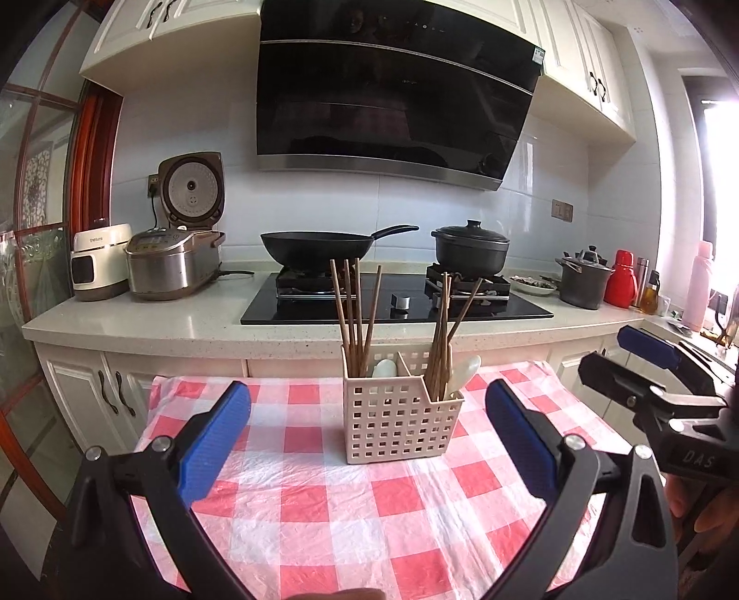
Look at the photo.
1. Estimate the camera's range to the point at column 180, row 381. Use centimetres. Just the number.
46.0
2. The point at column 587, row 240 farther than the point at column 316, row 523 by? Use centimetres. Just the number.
98.0
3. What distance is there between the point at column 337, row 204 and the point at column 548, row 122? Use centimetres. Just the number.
115.6
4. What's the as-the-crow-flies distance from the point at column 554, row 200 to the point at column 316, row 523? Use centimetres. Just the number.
154.1
